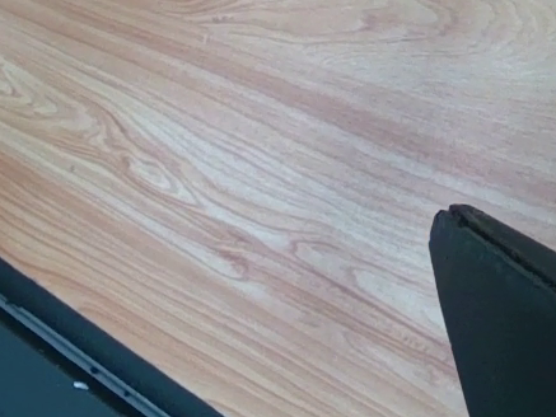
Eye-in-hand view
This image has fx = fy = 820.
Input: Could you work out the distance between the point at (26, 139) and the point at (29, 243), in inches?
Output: 2.0 inches
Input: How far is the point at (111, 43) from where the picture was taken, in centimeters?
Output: 35.7 centimeters
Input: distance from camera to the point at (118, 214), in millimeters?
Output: 357 millimeters
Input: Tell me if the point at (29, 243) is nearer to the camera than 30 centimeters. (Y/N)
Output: N
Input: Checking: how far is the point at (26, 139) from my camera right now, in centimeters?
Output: 39.3 centimeters
